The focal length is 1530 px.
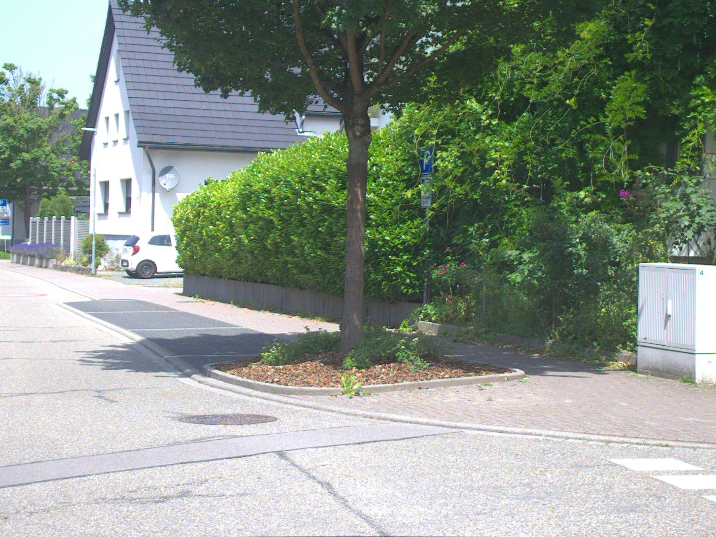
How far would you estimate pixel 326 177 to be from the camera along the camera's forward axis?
1007 inches

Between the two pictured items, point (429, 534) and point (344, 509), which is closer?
point (429, 534)

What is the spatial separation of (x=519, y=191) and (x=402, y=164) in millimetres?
2617

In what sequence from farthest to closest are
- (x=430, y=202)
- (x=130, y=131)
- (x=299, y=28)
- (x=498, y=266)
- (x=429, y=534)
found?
(x=130, y=131) > (x=430, y=202) > (x=498, y=266) > (x=299, y=28) > (x=429, y=534)

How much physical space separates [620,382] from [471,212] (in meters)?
8.23

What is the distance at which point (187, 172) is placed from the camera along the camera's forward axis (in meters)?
51.9

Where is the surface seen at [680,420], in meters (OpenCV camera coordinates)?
(2.67, 1.25, 12.70)

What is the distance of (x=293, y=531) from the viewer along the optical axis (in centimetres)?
785

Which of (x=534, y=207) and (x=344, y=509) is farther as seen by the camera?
(x=534, y=207)

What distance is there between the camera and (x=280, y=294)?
103ft

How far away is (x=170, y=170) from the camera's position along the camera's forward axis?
52.2 metres

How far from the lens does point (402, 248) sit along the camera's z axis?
922 inches

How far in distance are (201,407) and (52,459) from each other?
9.72ft

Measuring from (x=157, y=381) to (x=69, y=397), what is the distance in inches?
59.1

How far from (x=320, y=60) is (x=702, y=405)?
5.25m

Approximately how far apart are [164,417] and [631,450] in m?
3.81

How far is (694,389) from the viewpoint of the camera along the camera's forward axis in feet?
48.6

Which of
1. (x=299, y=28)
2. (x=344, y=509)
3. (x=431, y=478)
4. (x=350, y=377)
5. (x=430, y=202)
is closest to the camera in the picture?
(x=344, y=509)

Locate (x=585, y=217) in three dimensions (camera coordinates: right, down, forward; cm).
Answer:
(320, -72, 2160)

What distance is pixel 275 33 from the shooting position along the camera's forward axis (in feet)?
52.8

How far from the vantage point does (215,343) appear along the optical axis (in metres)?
20.3

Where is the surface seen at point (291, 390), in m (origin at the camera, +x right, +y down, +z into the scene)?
(-0.61, 1.12, 14.10)

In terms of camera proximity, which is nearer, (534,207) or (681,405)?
(681,405)
